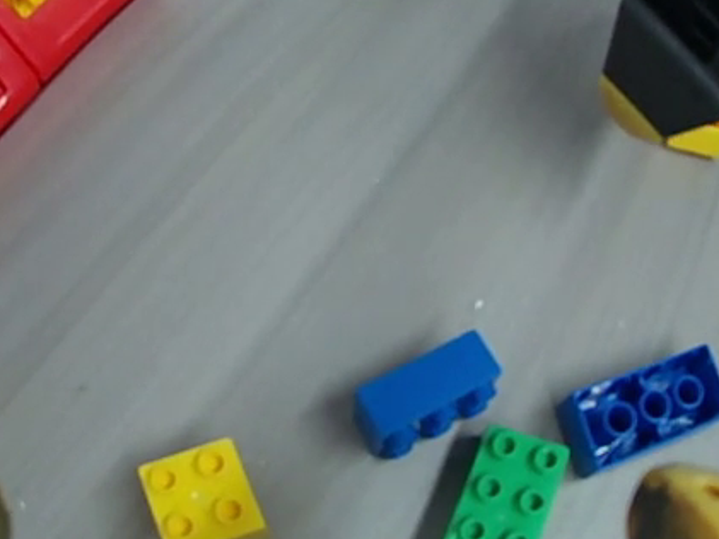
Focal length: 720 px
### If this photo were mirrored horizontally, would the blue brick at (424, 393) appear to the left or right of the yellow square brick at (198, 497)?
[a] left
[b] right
a

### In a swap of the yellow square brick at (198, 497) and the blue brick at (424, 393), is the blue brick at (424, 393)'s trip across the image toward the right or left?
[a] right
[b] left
b

